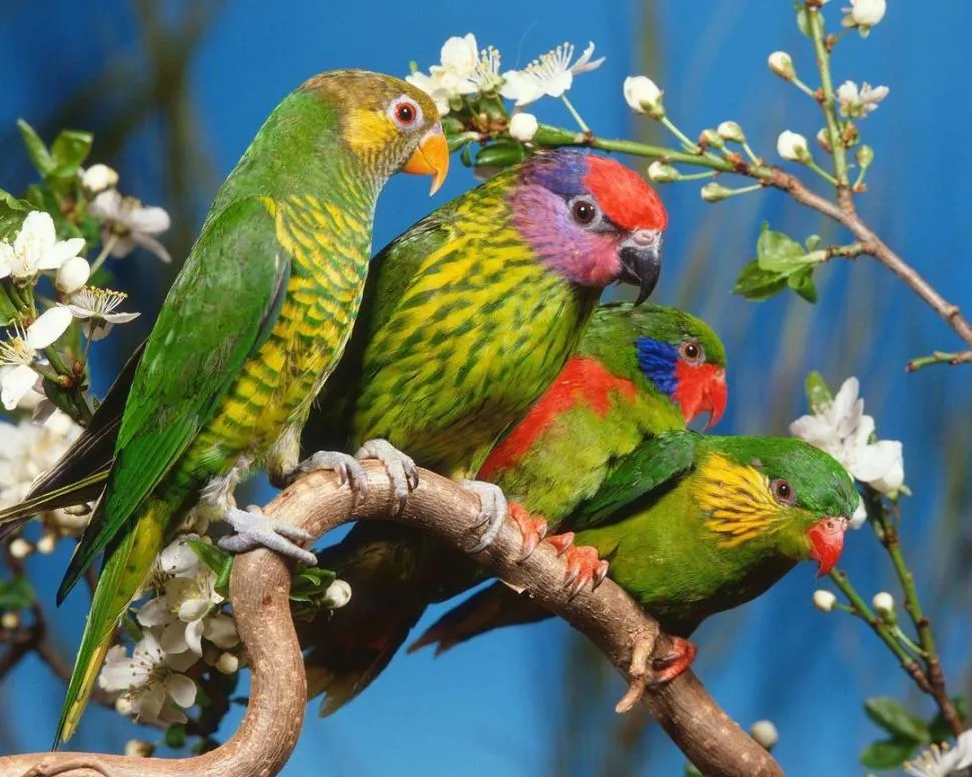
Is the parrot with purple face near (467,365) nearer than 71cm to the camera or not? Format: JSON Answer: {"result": true}
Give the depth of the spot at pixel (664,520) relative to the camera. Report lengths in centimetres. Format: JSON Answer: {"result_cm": 57.9}
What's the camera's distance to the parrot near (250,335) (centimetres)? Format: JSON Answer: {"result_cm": 47.1}
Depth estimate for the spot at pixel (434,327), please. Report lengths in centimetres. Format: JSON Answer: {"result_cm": 51.5}
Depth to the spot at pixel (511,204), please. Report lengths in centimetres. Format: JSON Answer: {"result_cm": 53.0}
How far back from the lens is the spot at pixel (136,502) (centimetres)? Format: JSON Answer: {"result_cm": 46.7}
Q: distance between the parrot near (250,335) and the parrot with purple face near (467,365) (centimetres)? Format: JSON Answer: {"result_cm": 6.8}
